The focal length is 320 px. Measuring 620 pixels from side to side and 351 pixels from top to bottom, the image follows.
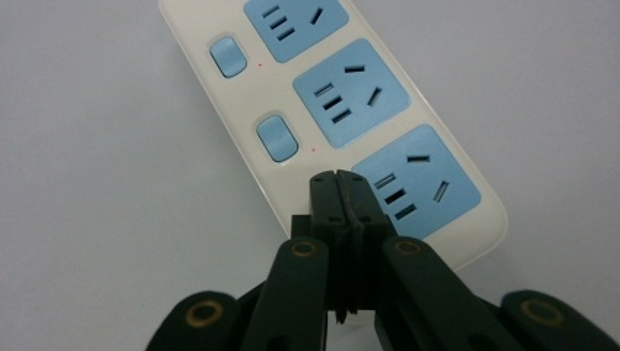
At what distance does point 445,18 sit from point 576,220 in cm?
10.7

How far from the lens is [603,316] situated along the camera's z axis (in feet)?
0.402

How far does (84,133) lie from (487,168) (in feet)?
0.663

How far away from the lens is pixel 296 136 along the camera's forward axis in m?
0.121

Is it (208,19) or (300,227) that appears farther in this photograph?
(208,19)

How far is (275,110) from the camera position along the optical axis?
0.407 ft

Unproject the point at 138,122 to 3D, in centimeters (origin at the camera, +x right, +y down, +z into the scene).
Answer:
(-9.0, -2.8, 16.6)

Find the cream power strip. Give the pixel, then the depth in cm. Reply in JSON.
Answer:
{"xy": [242, 132], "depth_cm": 12.5}

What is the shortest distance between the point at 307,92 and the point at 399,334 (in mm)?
89

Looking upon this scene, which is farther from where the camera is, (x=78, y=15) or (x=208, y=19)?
(x=78, y=15)

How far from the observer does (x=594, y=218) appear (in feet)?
0.422

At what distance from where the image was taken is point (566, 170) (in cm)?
13.3

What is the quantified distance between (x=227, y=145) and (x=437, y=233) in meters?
0.103

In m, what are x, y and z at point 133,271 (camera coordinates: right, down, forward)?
(-0.085, 0.046, 0.152)

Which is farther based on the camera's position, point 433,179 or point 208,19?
point 208,19

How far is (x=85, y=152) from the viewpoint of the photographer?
167 mm

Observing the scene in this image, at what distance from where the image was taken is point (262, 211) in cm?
14.8

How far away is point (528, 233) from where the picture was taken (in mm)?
131
